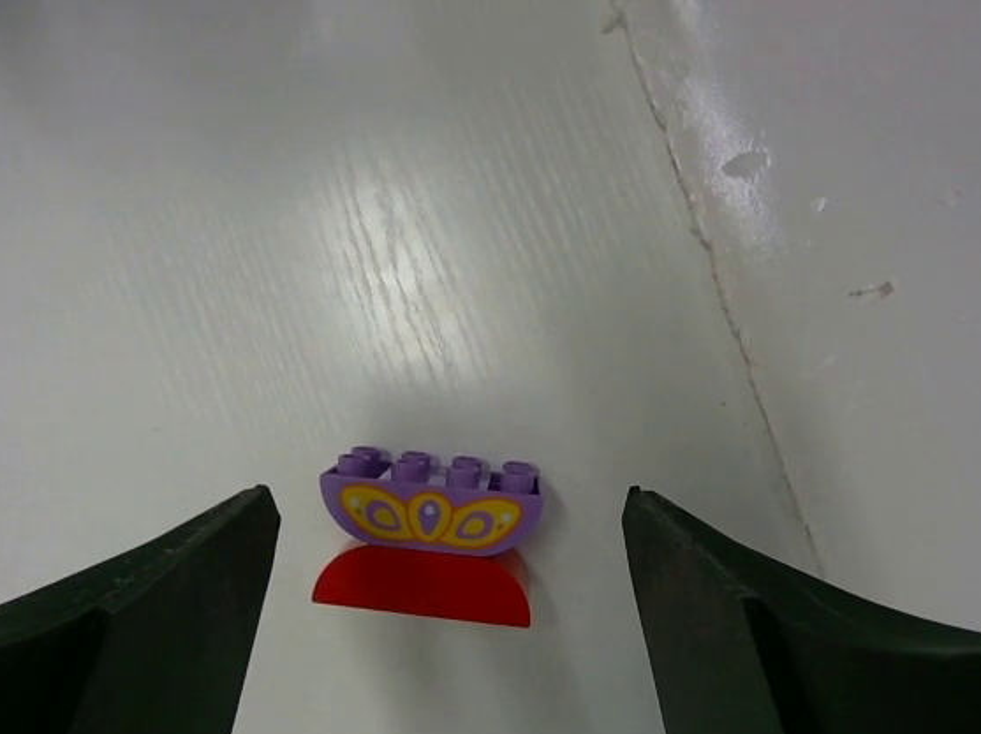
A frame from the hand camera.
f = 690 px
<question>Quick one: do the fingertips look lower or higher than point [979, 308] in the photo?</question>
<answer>lower</answer>
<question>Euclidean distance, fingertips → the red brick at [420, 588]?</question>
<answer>about 6.4 centimeters</answer>
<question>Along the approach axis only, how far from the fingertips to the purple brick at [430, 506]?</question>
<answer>about 2.6 centimeters</answer>
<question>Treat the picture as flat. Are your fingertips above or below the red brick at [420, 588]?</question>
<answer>above</answer>
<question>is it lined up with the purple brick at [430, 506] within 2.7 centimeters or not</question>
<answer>nope</answer>
